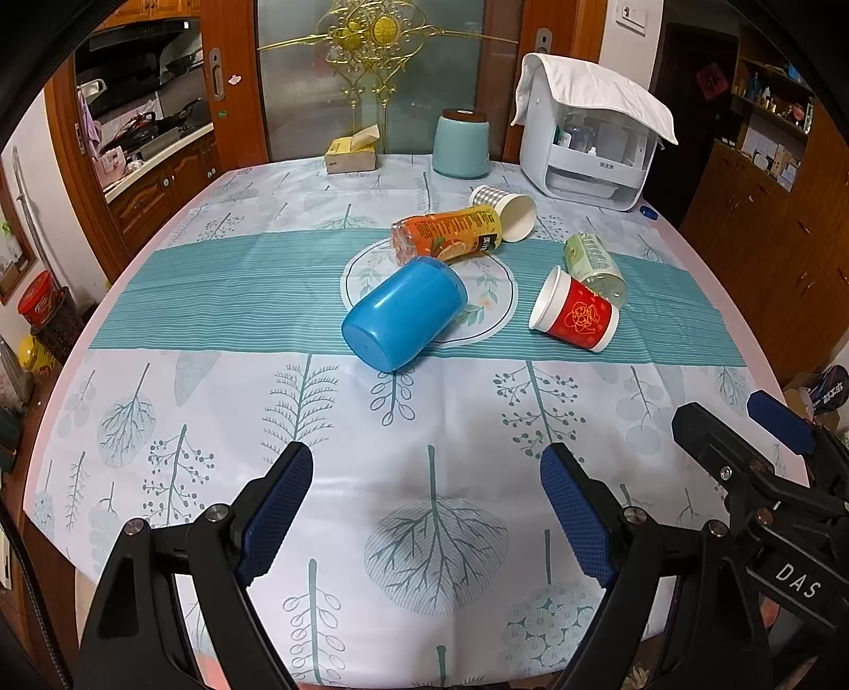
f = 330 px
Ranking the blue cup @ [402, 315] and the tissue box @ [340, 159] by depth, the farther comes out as the tissue box.
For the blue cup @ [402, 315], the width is 6cm.
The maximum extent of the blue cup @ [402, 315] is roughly 11cm.
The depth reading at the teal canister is 50cm.
